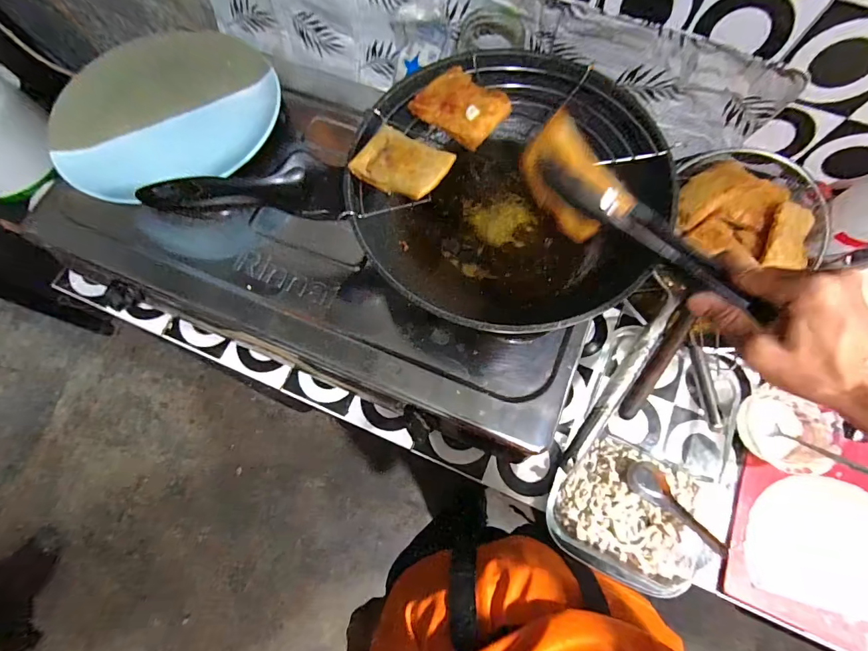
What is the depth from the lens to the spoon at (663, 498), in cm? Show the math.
Opposite edges: (625, 473), (727, 548)
Actual size across the view ≈ 14.4 cm
Apparent size = √((727 - 625)² + (548 - 473)²) = 127 px
Focal length ≈ 410 px
Depth = focal length × actual size / apparent size = 410 × 14.4 / 127 = 46.5 cm
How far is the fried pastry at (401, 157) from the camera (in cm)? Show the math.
Opposite edges: (362, 148), (440, 182)
Actual size across the view ≈ 7.8 cm
Apparent size = √((440 - 362)² + (182 - 148)²) = 85 px
Depth = focal length × actual size / apparent size = 410 × 7.8 / 85 = 37.6 cm
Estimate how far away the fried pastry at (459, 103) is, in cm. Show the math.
Opposite edges: (427, 84), (496, 128)
Actual size across the view ≈ 7.8 cm
Apparent size = √((496 - 427)² + (128 - 84)²) = 82 px
Depth = focal length × actual size / apparent size = 410 × 7.8 / 82 = 39.0 cm
